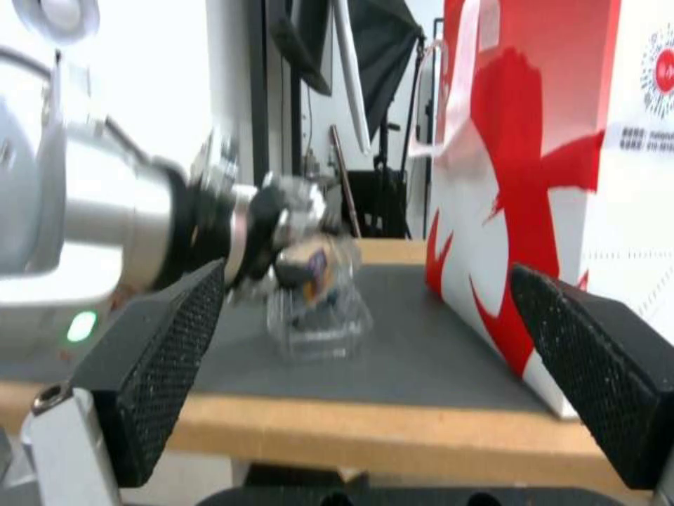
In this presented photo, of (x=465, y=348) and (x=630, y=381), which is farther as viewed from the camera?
(x=465, y=348)

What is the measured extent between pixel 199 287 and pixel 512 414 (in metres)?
0.245

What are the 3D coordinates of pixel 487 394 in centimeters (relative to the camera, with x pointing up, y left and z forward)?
(-8.6, -12.1, 27.6)

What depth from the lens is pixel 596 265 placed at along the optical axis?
23.0cm

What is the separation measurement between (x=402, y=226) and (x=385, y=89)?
1138 mm

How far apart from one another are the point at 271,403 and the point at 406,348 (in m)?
0.148

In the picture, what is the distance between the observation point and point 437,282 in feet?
1.515

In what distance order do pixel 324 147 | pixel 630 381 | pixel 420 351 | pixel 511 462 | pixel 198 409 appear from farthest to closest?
pixel 324 147 > pixel 420 351 > pixel 198 409 > pixel 511 462 > pixel 630 381

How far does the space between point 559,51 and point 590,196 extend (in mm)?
80

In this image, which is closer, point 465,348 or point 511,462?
point 511,462

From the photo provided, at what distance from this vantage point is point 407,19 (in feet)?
4.619

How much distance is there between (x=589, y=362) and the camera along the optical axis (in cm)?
8.8

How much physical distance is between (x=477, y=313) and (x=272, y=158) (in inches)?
33.41

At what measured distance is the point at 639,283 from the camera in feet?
0.778

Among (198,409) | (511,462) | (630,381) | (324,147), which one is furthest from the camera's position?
(324,147)

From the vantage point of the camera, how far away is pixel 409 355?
0.336 meters

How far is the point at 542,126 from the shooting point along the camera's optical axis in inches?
9.94

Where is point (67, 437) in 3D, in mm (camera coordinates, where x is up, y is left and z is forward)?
(-25, 48, 60)

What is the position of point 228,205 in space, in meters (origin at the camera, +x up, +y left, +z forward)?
(0.027, 0.082, 0.253)

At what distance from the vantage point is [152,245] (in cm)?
21.8

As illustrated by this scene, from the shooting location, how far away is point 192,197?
0.241 meters

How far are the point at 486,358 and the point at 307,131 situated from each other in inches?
96.86
